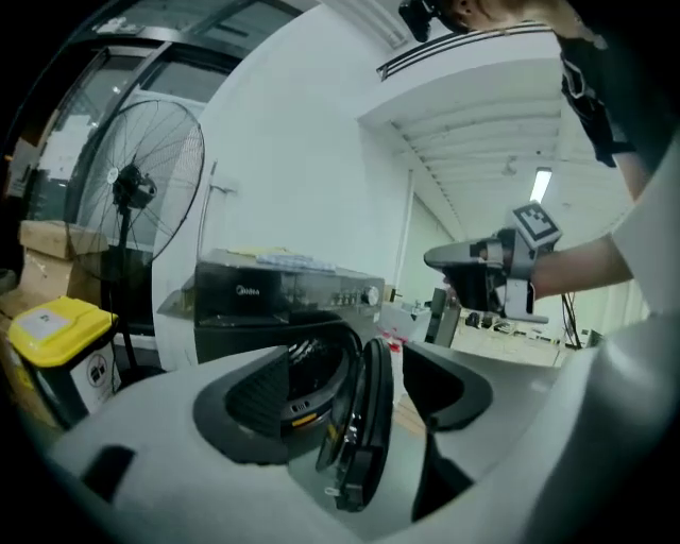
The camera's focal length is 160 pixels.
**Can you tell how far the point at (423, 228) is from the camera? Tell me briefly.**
I'd estimate 113 inches.

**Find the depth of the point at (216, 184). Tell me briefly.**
About 28 inches.

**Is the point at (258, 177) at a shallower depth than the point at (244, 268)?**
No.

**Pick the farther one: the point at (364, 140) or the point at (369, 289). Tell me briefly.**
That would be the point at (364, 140).

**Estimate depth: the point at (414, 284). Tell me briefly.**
Depth: 117 inches.

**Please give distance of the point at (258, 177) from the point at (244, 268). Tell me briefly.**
My estimate is 35 inches.

